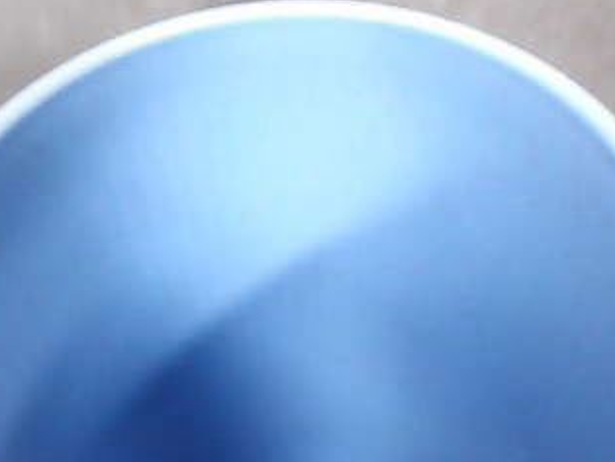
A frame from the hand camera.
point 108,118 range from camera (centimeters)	9.6
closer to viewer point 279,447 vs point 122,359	point 122,359
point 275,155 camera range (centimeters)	10.9
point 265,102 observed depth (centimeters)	10.3
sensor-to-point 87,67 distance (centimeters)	9.1
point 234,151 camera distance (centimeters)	10.7
